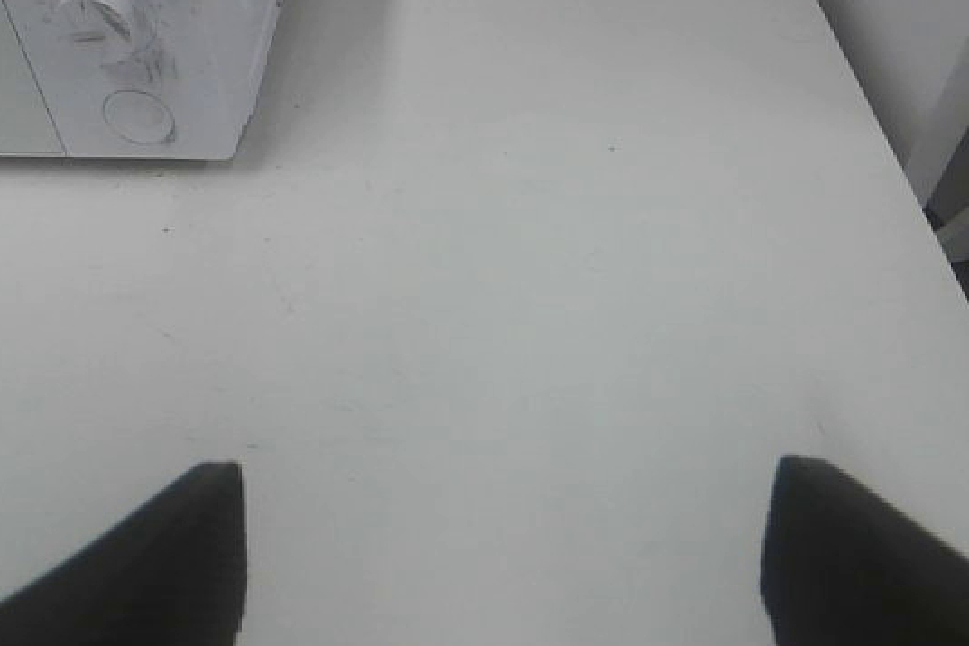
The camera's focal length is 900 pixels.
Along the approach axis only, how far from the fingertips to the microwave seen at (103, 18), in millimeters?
346 millimeters
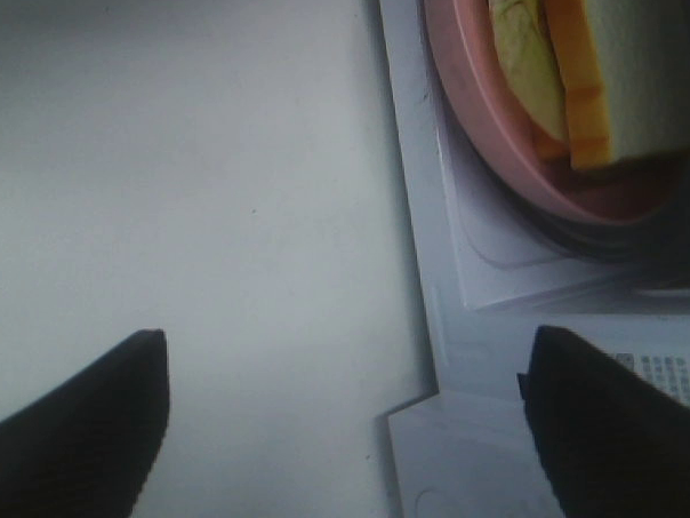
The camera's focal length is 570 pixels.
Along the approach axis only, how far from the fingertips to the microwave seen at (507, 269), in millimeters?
160 millimeters
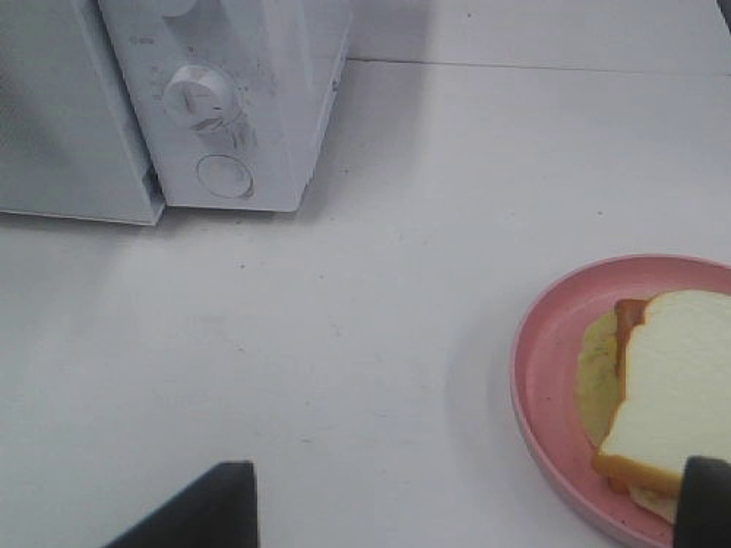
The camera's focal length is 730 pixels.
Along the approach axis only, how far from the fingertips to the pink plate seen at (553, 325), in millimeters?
324 millimeters
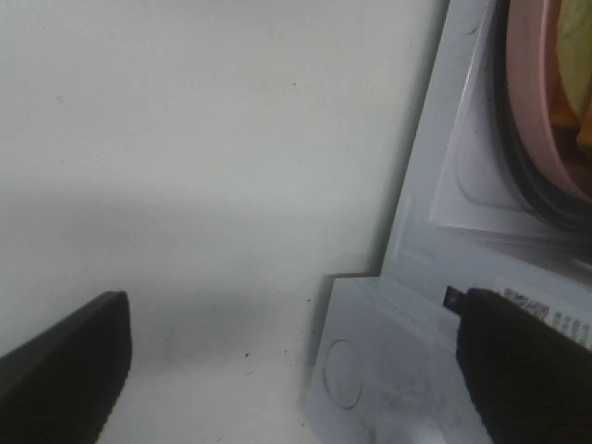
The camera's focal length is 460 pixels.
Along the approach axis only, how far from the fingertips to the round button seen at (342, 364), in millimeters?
119 millimeters
